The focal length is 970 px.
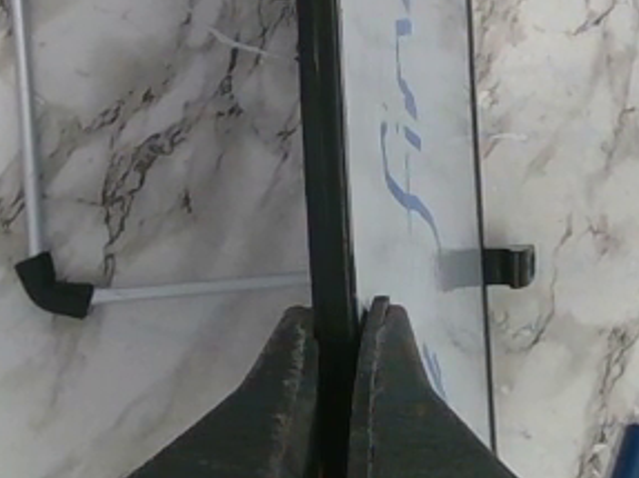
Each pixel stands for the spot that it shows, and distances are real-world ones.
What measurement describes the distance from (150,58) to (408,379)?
228 mm

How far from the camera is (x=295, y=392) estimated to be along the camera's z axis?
0.10 m

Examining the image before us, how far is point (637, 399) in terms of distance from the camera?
38.2 centimetres

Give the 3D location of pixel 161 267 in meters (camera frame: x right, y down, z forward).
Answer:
(-0.050, 0.009, 0.314)

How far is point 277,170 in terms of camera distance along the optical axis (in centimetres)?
32.9

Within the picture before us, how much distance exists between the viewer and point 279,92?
33.0 centimetres

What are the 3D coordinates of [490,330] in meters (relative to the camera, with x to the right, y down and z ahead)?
(0.064, 0.034, 0.358)

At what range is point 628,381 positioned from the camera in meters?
0.38

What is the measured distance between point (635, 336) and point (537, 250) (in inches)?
2.29

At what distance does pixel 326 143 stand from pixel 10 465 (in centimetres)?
20.6

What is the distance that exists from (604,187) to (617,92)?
1.58 inches

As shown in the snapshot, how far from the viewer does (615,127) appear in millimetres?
382

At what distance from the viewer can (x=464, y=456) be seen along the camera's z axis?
0.287 feet

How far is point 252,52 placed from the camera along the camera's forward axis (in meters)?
0.33

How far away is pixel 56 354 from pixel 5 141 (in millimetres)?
67

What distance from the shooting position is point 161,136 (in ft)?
1.03

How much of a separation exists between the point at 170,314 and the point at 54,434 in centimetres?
5.0

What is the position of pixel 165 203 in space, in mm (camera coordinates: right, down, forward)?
(-49, -12, 315)
